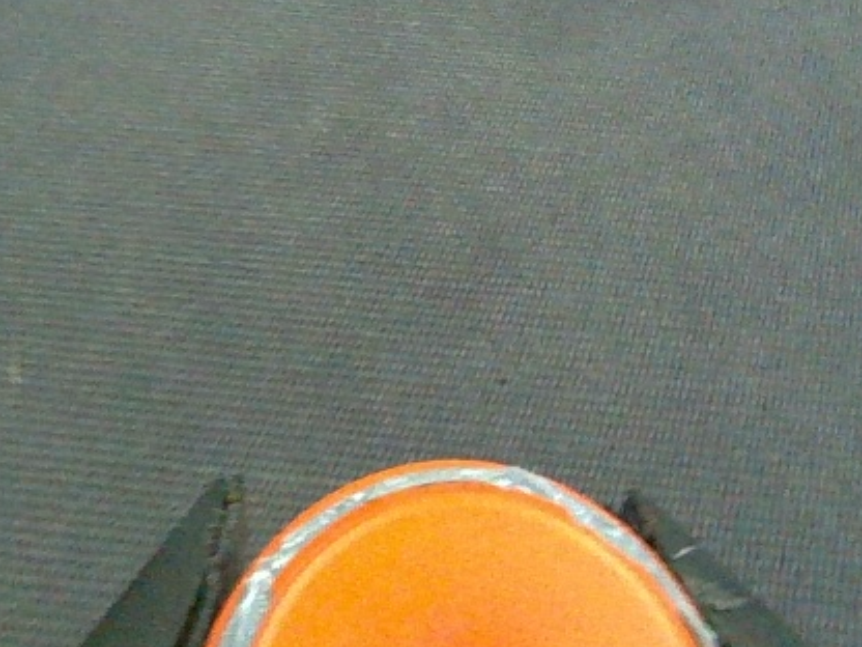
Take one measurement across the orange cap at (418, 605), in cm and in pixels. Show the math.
True size ~ 4.0 cm
Opposite edges: (226, 605), (693, 605)
Size in pixels = 693 - 226 = 467 px
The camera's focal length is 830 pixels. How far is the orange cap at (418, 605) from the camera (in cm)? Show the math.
Distance from the camera = focal length * true size / size in pixels = 830 * 4.0 / 467 = 7.1 cm
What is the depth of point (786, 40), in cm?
23.9
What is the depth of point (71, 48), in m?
0.23
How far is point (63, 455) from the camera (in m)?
0.16
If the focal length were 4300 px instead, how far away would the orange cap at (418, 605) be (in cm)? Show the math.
Distance from the camera = focal length * true size / size in pixels = 4300 * 4.0 / 467 = 36.8 cm
